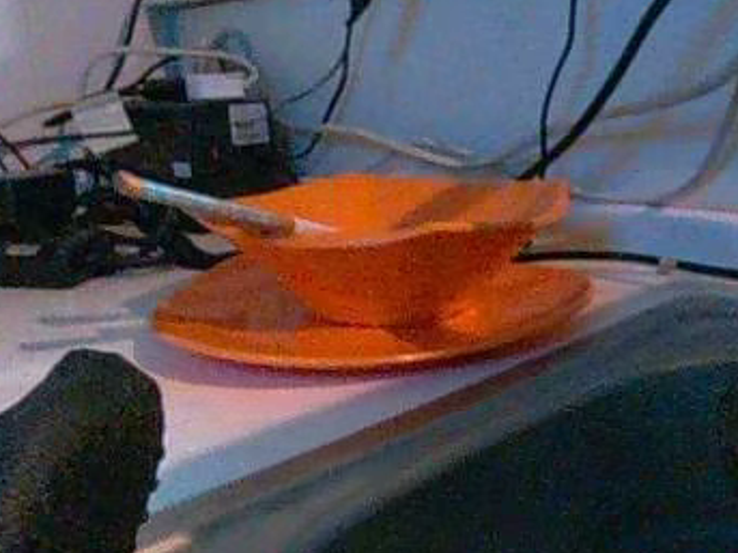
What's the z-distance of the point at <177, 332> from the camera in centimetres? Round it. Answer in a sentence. The range from the camera to the point at <177, 332> is 42 centimetres.
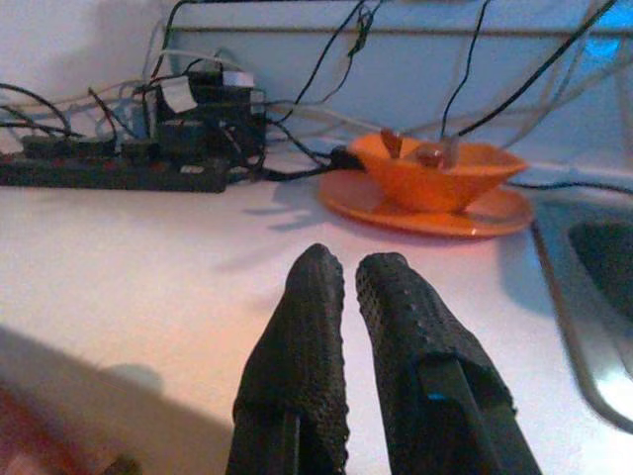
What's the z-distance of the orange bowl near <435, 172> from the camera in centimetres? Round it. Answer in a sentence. The range from the camera to the orange bowl near <435, 172> is 35 centimetres.
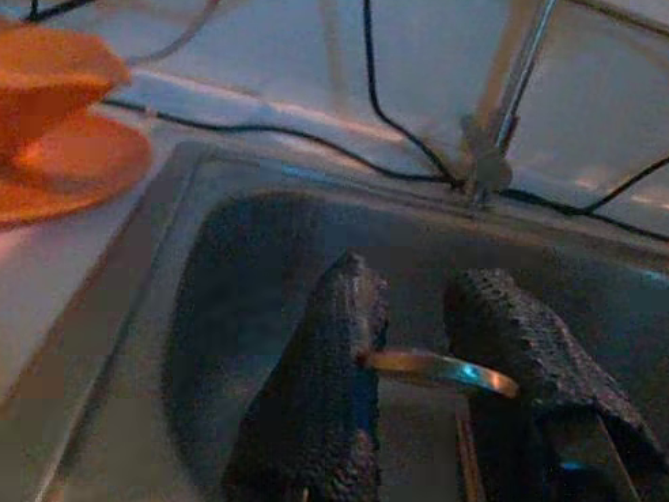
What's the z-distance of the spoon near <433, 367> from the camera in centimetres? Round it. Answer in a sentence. The range from the camera to the spoon near <433, 367> is 7 centimetres.
